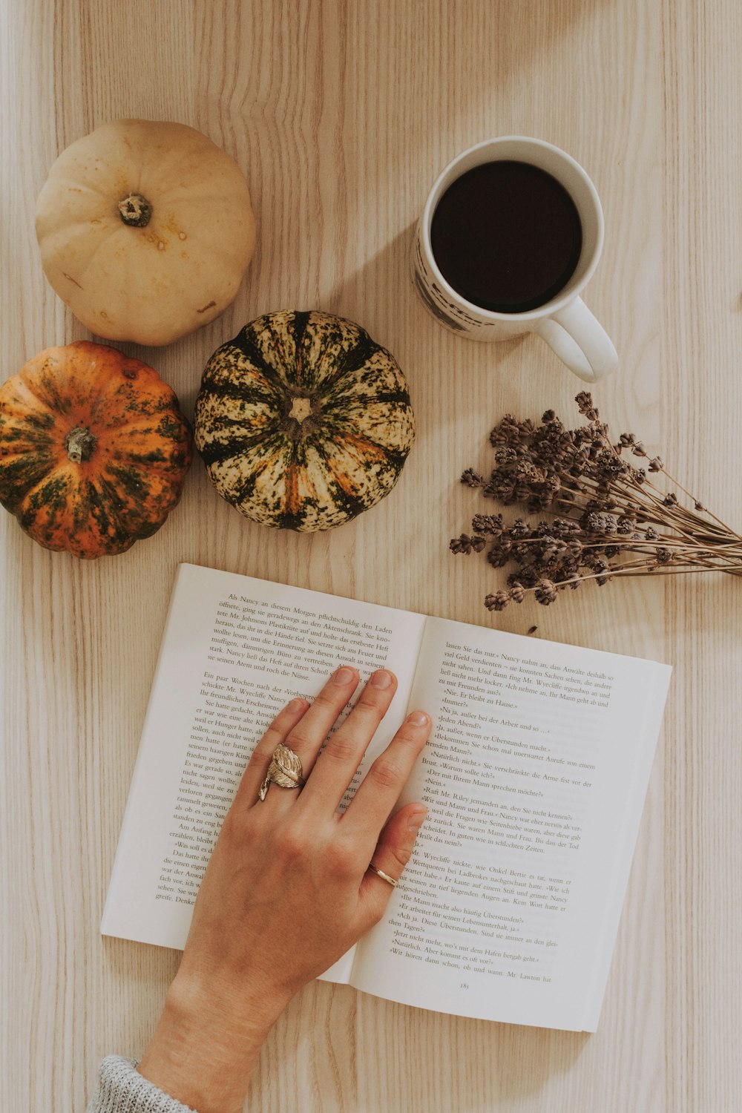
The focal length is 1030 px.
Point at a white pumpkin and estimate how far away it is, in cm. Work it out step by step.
Position in the image: (145, 229)
Opposite edges: (127, 120), (165, 343)
Size in pixels = sqrt((165 - 127)^2 + (343 - 120)^2) = 226 px
True size ≈ 10.1 cm
Depth = focal length * true size / size in pixels = 1030 * 10.1 / 226 = 46.0 cm
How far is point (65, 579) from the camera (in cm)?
53.4
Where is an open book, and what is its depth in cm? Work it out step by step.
Position in the image: (475, 778)
Opposite edges: (150, 698), (626, 867)
Size in pixels = sqrt((626 - 150)^2 + (867 - 698)^2) = 505 px
True size ≈ 26.0 cm
Depth = focal length * true size / size in pixels = 1030 * 26.0 / 505 = 53.0 cm
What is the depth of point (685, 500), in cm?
53.9
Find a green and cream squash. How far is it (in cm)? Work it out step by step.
Position in the image: (303, 420)
Opposite edges: (258, 317), (345, 520)
Size in pixels = sqrt((345 - 258)^2 + (520 - 317)^2) = 221 px
True size ≈ 10.2 cm
Depth = focal length * true size / size in pixels = 1030 * 10.2 / 221 = 47.5 cm
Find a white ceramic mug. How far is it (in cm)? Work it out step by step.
Position in the image: (547, 316)
Opposite edges: (476, 145), (585, 381)
Size in pixels = sqrt((585 - 476)^2 + (381 - 145)^2) = 260 px
True size ≈ 11.7 cm
Depth = focal length * true size / size in pixels = 1030 * 11.7 / 260 = 46.4 cm
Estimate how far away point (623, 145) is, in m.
0.530
